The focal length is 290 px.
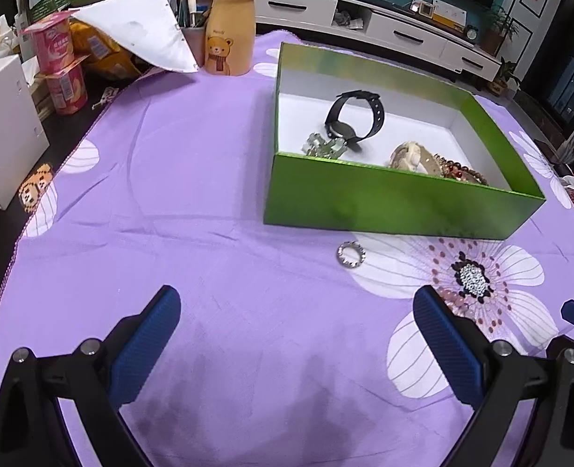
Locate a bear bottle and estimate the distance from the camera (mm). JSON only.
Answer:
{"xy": [230, 29], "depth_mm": 292}

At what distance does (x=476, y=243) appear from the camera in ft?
0.821

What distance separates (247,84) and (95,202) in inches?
9.59

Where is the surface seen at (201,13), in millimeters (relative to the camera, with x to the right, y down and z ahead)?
(-133, -321, 320)

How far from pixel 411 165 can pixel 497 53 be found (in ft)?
8.606

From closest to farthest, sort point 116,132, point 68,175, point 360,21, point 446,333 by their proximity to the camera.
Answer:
point 446,333, point 68,175, point 116,132, point 360,21

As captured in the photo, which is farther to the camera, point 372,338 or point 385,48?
point 385,48

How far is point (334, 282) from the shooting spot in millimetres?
207

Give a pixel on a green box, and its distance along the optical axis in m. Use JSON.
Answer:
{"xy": [388, 203], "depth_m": 0.202}

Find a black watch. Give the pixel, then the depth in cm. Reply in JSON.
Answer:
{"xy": [354, 114], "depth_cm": 33.5}

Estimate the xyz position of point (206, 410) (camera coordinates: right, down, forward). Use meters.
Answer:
(-0.049, 0.107, 0.145)

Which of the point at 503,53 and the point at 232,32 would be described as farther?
the point at 503,53

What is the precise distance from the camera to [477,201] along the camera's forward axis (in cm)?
20.1

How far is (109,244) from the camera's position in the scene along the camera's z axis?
0.189 metres

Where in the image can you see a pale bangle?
(410, 155)

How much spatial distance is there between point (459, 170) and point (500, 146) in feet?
0.213

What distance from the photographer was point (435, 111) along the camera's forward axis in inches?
13.49

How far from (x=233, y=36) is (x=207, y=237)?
0.269 metres

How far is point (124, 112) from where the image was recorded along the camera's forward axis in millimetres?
271

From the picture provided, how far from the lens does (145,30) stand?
27.8cm

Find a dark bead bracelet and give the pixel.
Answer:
(460, 172)

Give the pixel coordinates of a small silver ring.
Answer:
(351, 255)

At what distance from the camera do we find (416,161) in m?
0.242
